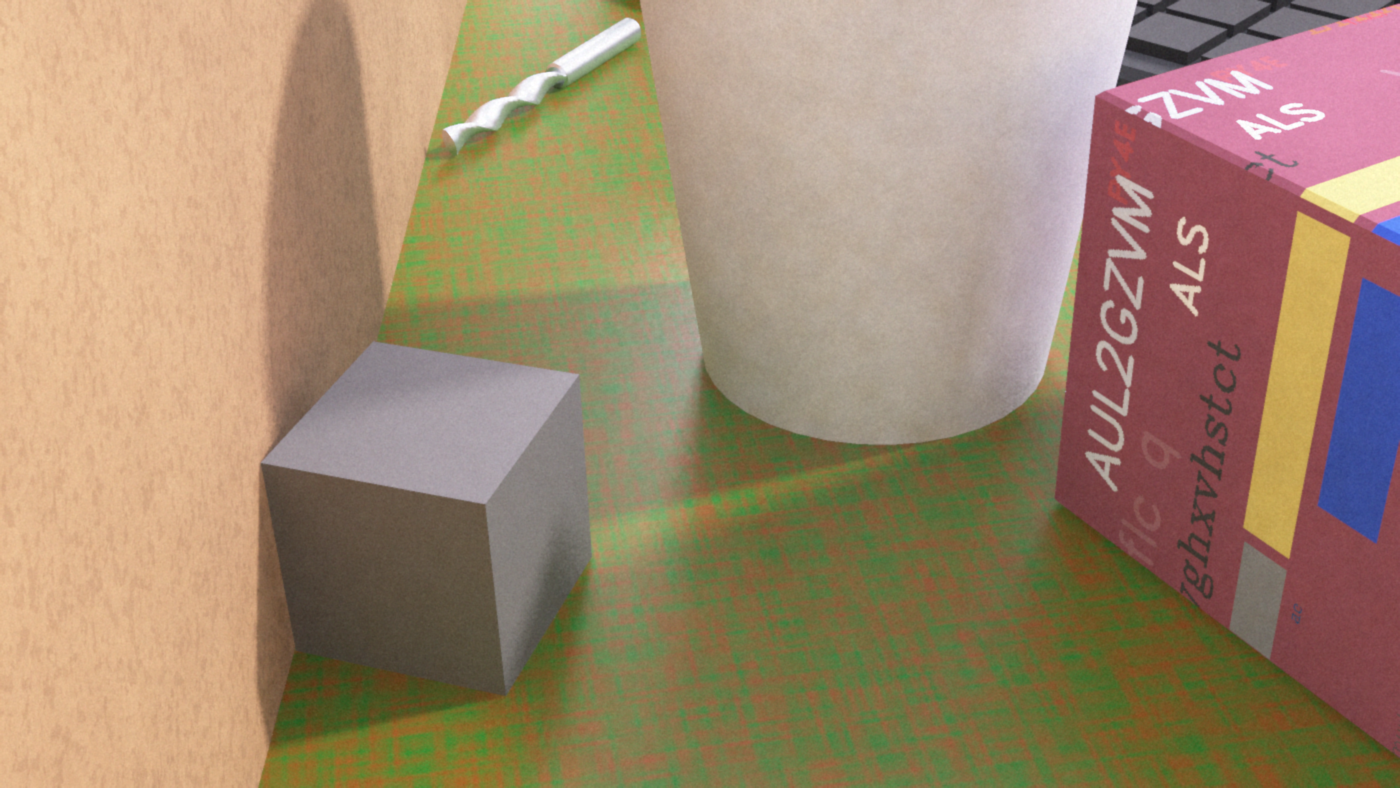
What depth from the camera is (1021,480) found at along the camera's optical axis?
273 millimetres

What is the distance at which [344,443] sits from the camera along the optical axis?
23.1 centimetres

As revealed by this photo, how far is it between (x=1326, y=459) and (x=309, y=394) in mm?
137

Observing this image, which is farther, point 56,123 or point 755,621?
point 755,621

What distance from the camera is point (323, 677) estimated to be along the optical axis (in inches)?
9.42

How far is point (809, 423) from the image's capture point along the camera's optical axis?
283 millimetres

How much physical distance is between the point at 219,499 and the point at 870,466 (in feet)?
0.35

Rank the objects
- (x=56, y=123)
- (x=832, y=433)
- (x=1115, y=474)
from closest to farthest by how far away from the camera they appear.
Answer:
(x=56, y=123), (x=1115, y=474), (x=832, y=433)

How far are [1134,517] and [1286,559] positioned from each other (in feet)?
0.09

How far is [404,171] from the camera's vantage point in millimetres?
347

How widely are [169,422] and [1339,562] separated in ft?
0.45

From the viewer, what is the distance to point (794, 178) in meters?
0.25

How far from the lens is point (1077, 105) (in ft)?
0.84

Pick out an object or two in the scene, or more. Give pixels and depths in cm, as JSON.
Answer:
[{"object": "cube", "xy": [432, 514], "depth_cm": 22.2}]

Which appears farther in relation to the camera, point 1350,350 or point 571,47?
point 571,47

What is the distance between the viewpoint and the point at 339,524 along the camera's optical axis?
0.750 feet

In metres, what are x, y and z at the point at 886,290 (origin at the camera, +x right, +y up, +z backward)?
(0.027, 0.015, -0.263)

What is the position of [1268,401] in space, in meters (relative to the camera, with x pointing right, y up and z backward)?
(0.070, -0.001, -0.222)
